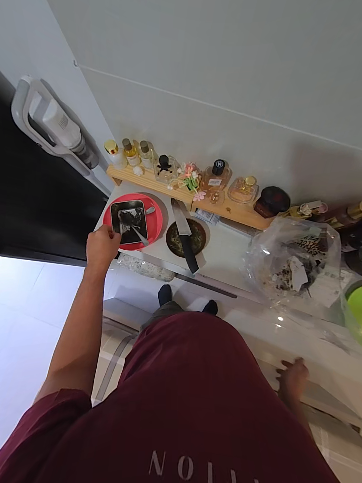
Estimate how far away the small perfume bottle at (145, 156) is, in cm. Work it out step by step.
Edges: (143, 140), (150, 169)
Real size across the view: about 8.9 cm
Apparent size = sqrt((150 - 143)^2 + (169 - 140)^2) = 30 px
Focal length: about 180 px
Distance = focal length * real size / apparent size = 180 * 8.9 / 30 = 53.4 cm
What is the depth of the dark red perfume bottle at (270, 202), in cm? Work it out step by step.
Edges: (253, 205), (290, 204)
Real size across the view: about 10.5 cm
Apparent size = sqrt((290 - 253)^2 + (205 - 204)^2) = 37 px
Distance = focal length * real size / apparent size = 180 * 10.5 / 37 = 51.1 cm
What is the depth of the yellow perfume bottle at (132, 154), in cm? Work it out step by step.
Edges: (125, 138), (136, 166)
Real size across the view: about 9.1 cm
Apparent size = sqrt((136 - 125)^2 + (166 - 138)^2) = 30 px
Distance = focal length * real size / apparent size = 180 * 9.1 / 30 = 54.6 cm
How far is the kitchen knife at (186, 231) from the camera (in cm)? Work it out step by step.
Edges: (174, 198), (194, 273)
Real size across the view: about 25.1 cm
Apparent size = sqrt((194 - 174)^2 + (273 - 198)^2) = 78 px
Distance = focal length * real size / apparent size = 180 * 25.1 / 78 = 57.9 cm
